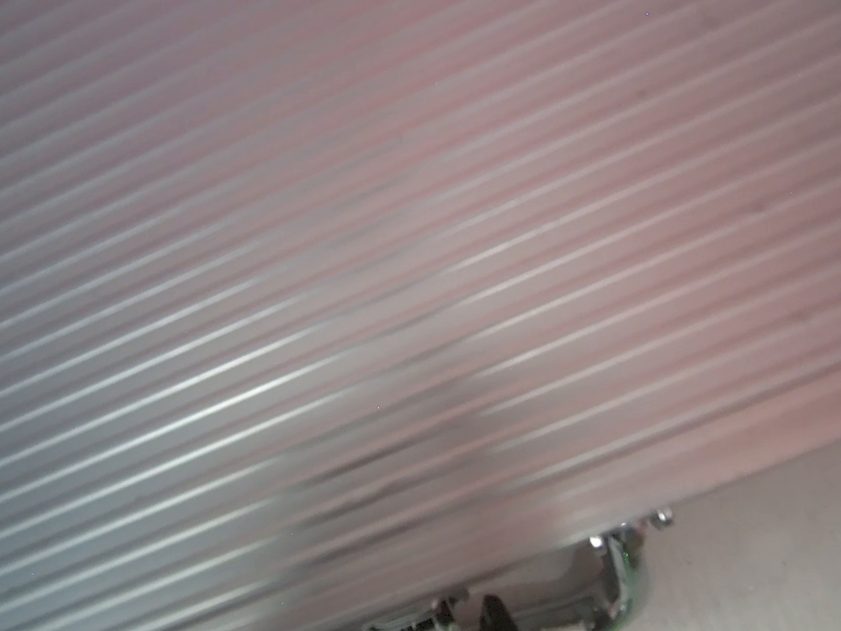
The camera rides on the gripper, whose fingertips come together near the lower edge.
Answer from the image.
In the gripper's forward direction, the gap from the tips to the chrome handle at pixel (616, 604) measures 20 mm.
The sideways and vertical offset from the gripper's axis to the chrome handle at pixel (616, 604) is 52 mm right and 20 mm down.
